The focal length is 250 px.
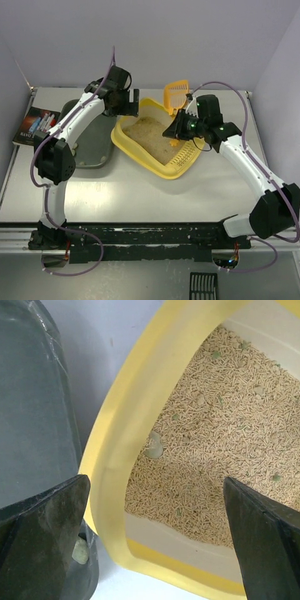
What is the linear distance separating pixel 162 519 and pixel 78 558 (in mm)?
114

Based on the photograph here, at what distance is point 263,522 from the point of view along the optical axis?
103mm

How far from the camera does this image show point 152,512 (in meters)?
0.299

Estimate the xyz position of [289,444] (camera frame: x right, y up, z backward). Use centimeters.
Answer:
(18.1, 0.7, -30.7)

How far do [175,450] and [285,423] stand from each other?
14.4cm

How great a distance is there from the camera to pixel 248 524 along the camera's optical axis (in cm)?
11.6

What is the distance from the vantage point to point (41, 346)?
0.860 feet

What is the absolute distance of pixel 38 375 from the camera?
270 mm

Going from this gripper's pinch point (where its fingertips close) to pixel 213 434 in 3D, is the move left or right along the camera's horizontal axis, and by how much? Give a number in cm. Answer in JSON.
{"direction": "right", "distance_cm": 6.6}

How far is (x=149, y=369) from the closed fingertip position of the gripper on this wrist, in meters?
0.071

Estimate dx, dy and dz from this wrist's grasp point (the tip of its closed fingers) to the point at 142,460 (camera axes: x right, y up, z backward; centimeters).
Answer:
(-1.8, 0.8, -13.1)

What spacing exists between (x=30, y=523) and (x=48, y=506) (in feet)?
0.044

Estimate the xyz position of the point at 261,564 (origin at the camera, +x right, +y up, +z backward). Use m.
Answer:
(0.049, -0.050, -0.103)

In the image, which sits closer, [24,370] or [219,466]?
[24,370]

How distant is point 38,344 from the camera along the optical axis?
26.1cm

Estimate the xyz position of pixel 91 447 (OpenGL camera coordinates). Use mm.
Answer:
(-49, 2, -210)

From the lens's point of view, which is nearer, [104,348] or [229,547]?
[104,348]

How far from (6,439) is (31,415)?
0.040 m

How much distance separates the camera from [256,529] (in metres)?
0.108

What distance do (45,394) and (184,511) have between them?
21.6 cm

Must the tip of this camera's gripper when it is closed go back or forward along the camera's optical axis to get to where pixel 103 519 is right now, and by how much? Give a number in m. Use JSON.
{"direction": "forward", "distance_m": 0.033}

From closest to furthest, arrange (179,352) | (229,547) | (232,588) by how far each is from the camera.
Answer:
(179,352), (232,588), (229,547)

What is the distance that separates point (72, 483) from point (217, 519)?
243 mm

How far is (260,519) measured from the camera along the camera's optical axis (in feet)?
0.343

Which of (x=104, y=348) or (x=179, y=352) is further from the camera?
(x=104, y=348)

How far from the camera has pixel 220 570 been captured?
0.288 meters

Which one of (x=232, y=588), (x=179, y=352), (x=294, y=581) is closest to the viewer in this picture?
(x=294, y=581)
